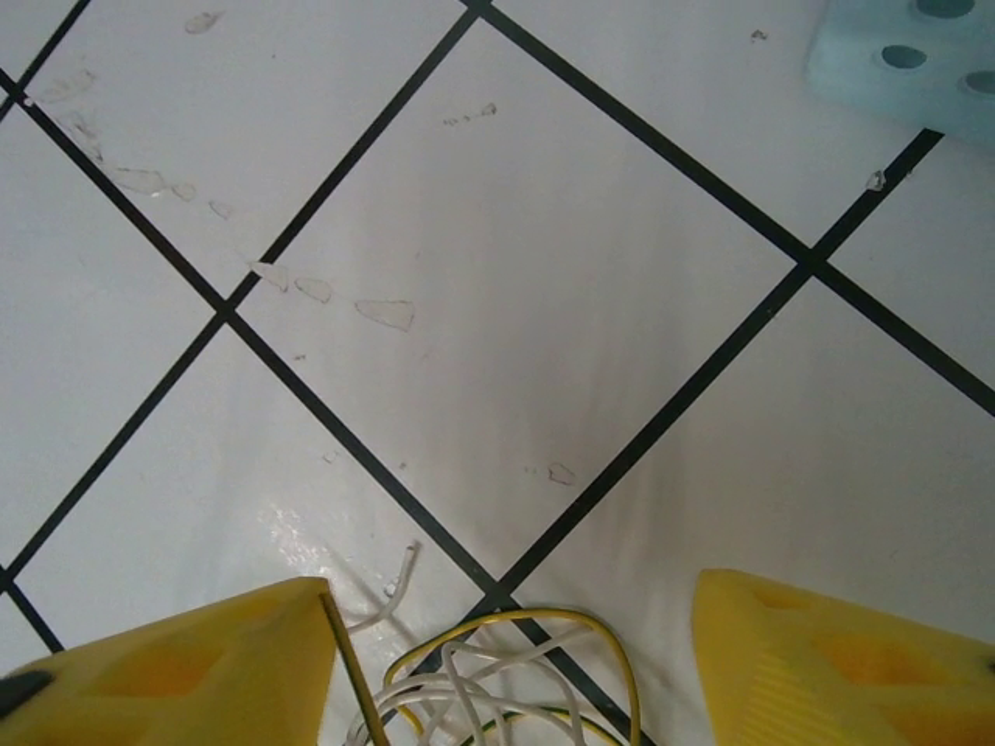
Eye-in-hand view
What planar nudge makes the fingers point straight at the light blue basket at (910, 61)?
Right: 7 centimetres; up: 7 centimetres.
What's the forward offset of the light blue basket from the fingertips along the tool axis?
5 centimetres.
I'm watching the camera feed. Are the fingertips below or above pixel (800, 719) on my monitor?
Above.
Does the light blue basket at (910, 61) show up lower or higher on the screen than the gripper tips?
Higher.
